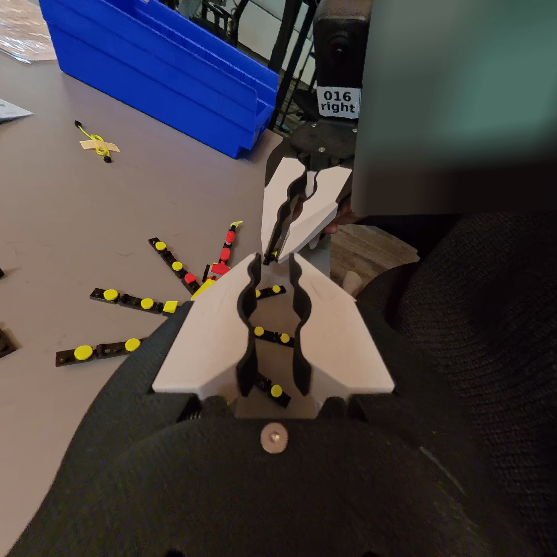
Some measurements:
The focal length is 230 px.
Please compute the straight-line distance between pixel [61, 116] and pixel [334, 74]. Answer in cm.

Approx. 31.1 cm.

the depth at pixel [400, 353]? Answer in cm.

Approx. 7.4 cm.

Which has the lower depth value, pixel [547, 514] or pixel [334, 74]?

Pixel [547, 514].

